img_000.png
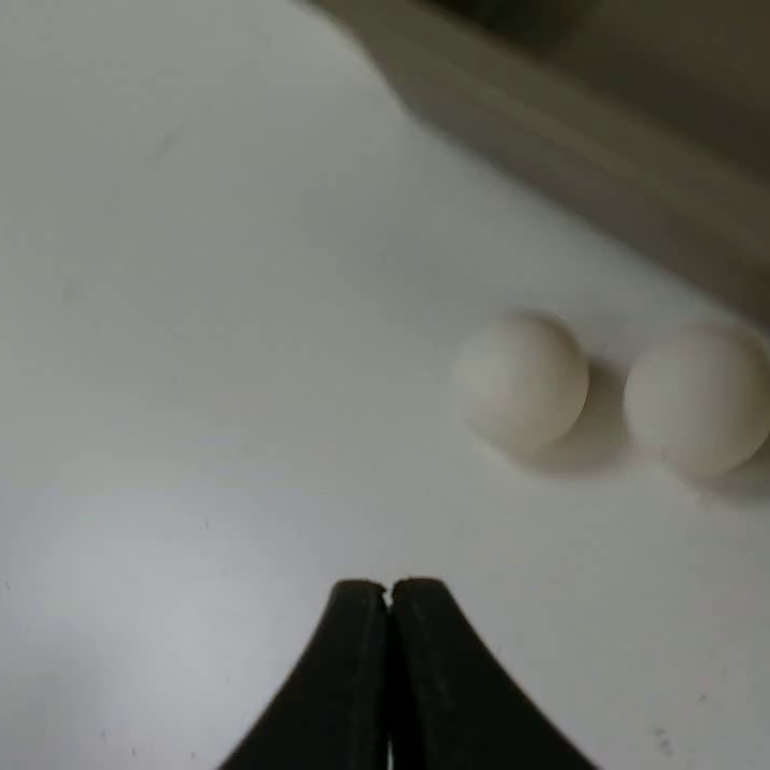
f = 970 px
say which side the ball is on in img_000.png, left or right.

right

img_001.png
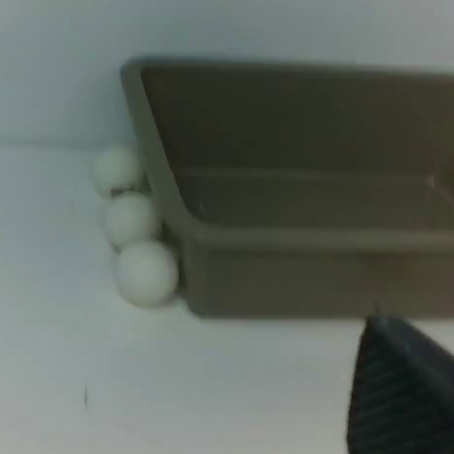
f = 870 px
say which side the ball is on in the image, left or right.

left

